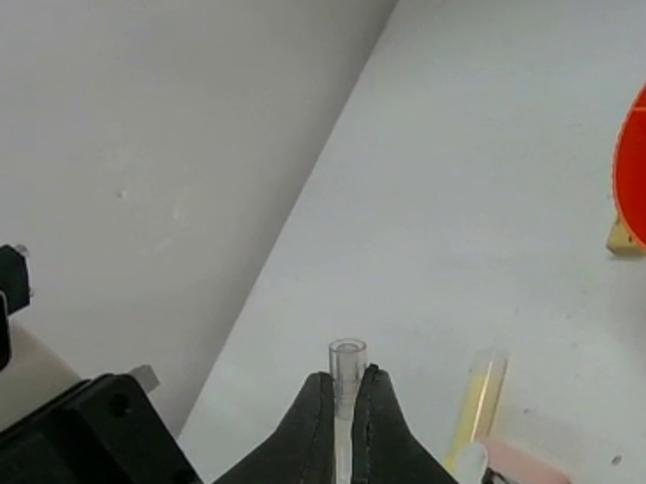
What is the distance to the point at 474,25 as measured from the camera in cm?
69.5

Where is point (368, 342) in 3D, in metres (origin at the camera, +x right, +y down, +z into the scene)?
(0.038, 0.083, 0.567)

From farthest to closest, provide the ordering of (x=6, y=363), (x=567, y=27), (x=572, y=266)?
(x=567, y=27) > (x=572, y=266) > (x=6, y=363)

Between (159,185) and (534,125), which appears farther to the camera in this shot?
(159,185)

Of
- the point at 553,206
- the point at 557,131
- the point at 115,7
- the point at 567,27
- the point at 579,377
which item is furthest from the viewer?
the point at 115,7

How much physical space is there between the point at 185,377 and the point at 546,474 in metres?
0.539

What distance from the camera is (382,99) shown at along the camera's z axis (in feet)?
2.556

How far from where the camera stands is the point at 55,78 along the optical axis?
74.2cm

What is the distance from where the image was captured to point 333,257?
688 mm

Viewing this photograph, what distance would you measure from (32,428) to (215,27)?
2.174 ft

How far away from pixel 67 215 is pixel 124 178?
7.0 cm

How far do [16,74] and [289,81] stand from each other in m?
0.292

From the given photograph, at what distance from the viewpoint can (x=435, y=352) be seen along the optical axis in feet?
1.619

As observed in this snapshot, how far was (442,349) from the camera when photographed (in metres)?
0.488

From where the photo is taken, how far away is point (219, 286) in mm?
821

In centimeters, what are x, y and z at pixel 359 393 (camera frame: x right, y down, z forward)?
(0.7, 2.7, 12.4)

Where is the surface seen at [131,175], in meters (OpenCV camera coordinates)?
(-0.205, -0.071, 0.776)

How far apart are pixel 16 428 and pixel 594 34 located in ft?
1.600

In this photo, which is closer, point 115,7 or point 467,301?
point 467,301

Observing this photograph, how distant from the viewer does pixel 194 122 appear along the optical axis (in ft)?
2.634

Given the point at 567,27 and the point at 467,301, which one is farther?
the point at 567,27

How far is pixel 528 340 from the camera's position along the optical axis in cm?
42.5

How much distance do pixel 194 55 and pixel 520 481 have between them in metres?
0.610
